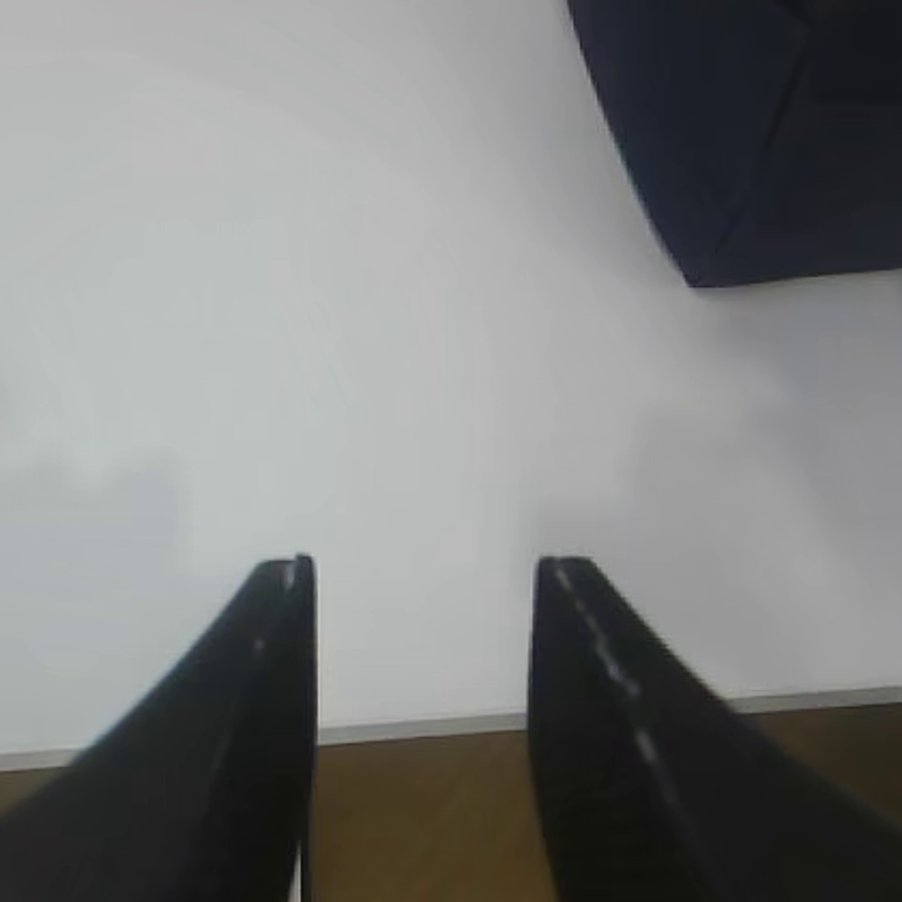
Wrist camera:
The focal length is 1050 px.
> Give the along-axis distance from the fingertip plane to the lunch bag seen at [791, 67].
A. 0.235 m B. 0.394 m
A
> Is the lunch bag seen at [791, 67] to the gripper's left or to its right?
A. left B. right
B
